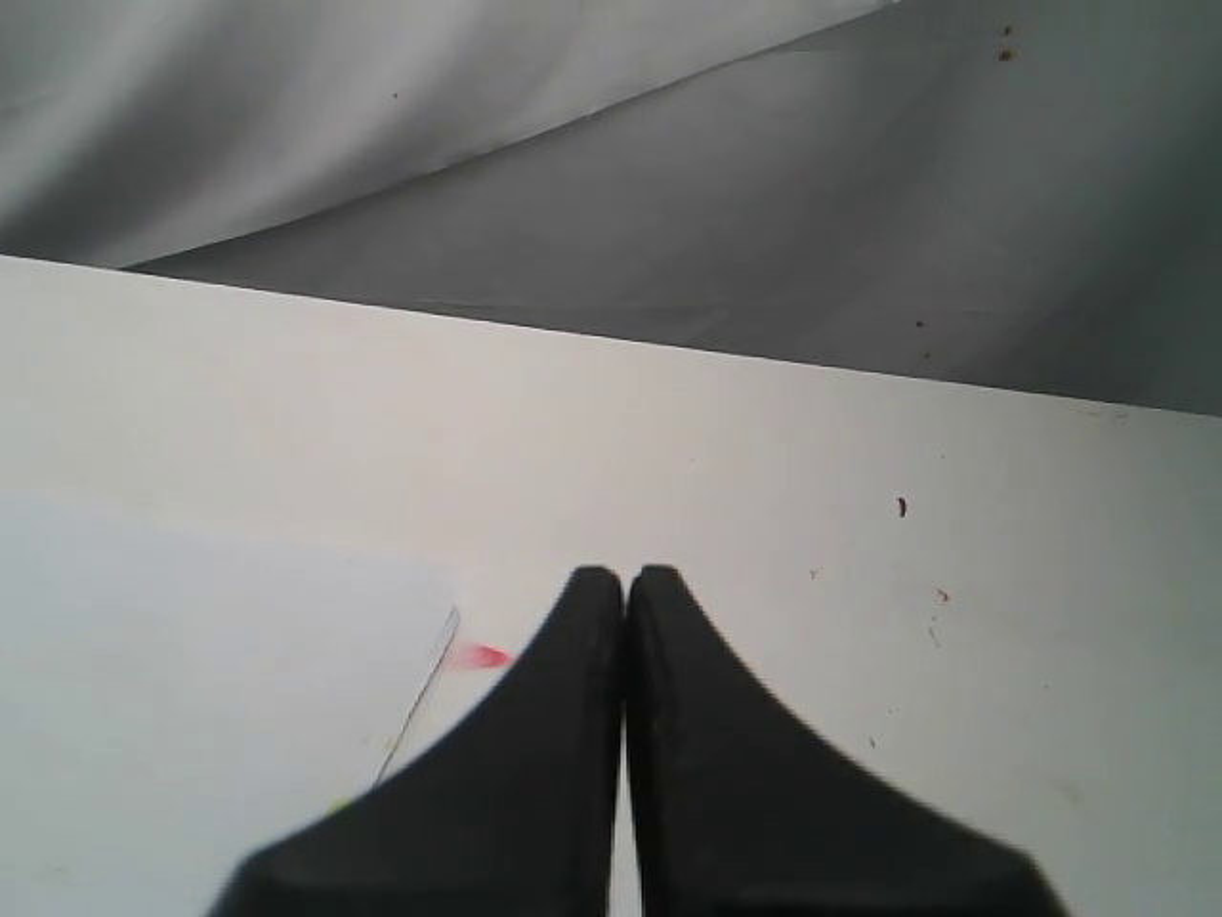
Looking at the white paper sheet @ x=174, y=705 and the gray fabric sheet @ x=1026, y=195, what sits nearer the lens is the white paper sheet.
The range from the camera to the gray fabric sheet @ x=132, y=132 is ninety-one centimetres.
